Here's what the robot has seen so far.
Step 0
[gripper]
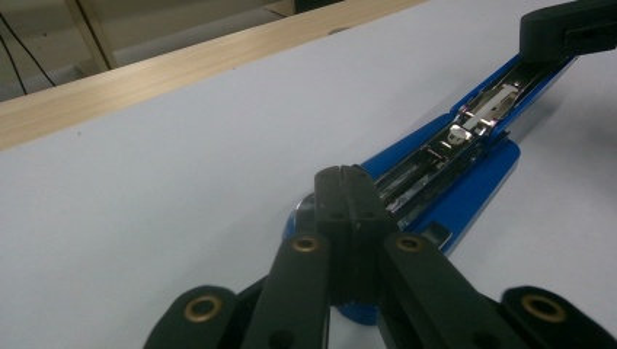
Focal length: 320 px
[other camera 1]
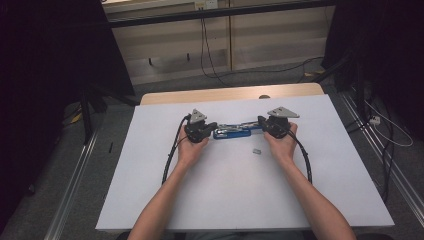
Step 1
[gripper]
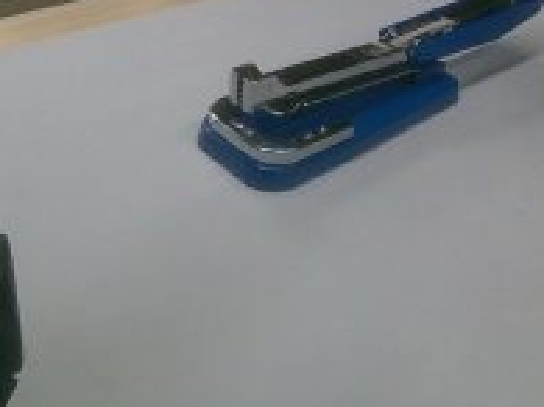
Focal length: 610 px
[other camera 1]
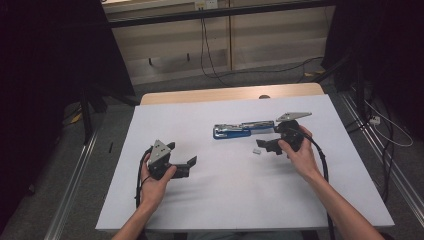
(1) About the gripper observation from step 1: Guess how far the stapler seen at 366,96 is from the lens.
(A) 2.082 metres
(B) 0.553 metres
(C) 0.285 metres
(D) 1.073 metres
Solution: (C) 0.285 metres
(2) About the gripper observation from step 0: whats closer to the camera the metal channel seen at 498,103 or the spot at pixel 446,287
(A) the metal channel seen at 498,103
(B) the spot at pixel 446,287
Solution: (B) the spot at pixel 446,287
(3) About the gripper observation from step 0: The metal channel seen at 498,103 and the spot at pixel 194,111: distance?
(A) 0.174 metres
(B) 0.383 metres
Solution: (A) 0.174 metres
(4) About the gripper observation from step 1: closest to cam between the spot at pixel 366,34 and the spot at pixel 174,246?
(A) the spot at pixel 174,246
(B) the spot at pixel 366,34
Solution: (A) the spot at pixel 174,246
